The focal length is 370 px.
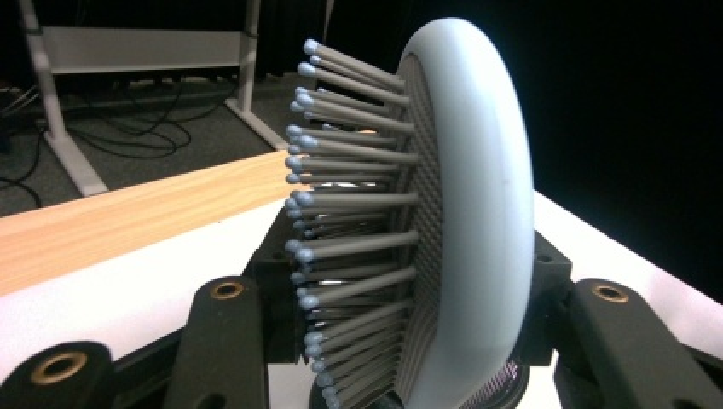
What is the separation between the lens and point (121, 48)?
127.7 centimetres

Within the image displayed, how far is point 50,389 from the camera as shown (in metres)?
0.050

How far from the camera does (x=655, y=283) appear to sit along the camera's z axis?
1.364 feet

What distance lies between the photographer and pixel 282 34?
202.8cm

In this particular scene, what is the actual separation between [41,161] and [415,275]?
1555 mm

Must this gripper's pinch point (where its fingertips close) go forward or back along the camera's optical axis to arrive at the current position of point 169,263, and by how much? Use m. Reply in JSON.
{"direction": "forward", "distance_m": 0.156}

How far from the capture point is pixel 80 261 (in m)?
0.265

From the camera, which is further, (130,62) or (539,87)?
(130,62)

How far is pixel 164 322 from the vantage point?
9.19 inches

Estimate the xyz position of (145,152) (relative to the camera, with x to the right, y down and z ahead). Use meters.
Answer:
(-0.801, -0.191, 1.374)

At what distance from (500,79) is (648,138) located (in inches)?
48.72

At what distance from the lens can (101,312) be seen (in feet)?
0.747

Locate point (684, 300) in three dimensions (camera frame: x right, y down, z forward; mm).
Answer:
(359, 108, 405)

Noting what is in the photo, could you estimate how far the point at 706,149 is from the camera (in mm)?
945

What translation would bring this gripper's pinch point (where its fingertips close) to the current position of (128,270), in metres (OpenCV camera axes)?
(-0.172, 0.040, 0.143)

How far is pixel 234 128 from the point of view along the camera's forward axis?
1662 mm

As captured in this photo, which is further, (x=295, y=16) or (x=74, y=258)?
(x=295, y=16)

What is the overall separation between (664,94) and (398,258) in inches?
48.41

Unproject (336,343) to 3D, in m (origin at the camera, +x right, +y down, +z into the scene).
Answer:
(-0.005, 0.029, 0.077)

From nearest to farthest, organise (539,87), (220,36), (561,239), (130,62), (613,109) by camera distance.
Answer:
(561,239) < (613,109) < (539,87) < (130,62) < (220,36)

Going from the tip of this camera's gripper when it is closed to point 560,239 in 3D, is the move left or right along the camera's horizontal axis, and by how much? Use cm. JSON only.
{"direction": "right", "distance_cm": 22.7}

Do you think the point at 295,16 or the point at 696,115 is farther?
the point at 295,16

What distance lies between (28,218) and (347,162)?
1.093ft

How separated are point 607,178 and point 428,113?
127.0cm

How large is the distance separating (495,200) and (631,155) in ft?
4.126

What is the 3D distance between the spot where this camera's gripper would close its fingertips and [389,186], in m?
0.034

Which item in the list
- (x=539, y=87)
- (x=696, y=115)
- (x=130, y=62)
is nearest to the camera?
(x=696, y=115)
